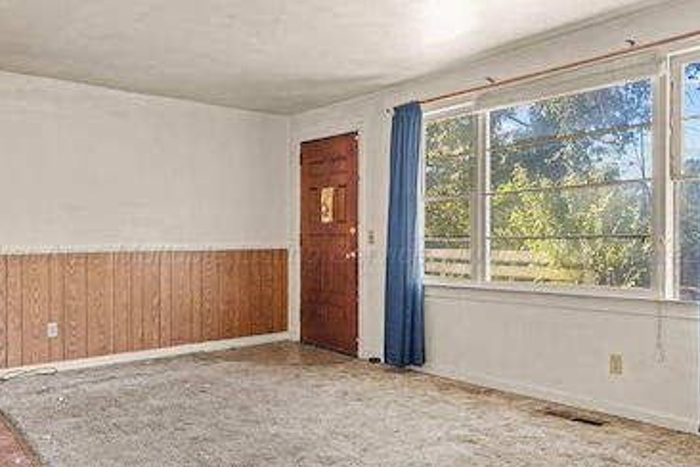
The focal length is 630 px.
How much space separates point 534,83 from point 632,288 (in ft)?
4.99

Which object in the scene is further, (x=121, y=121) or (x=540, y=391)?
(x=121, y=121)

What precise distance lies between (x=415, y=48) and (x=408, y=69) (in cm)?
54

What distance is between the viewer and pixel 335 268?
613 centimetres

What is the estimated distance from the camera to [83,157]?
534cm

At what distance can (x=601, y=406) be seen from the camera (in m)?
3.98

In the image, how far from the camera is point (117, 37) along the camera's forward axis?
13.6 ft

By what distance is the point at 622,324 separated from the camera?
390 centimetres

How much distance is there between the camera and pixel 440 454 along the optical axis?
10.4 ft

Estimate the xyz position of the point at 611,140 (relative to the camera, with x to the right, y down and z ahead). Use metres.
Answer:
(1.64, -0.58, 4.04)

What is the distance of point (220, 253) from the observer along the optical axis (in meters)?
6.23

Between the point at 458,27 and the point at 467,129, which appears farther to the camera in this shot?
the point at 467,129

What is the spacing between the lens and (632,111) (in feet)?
12.9

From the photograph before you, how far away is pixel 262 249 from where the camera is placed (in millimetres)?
6565

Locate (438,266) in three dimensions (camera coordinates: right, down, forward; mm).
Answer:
(720, 276, 5129)

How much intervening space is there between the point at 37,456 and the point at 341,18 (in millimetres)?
2965

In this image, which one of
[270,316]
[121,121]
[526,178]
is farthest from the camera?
[270,316]

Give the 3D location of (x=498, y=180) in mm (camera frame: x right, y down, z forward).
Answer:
(1098, -386, 4725)

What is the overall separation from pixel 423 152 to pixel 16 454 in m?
3.61

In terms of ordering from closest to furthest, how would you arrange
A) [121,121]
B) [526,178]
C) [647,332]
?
[647,332] → [526,178] → [121,121]

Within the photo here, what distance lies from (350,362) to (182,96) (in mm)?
2888

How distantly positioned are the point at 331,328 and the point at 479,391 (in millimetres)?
1987

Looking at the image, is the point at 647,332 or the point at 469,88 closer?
the point at 647,332
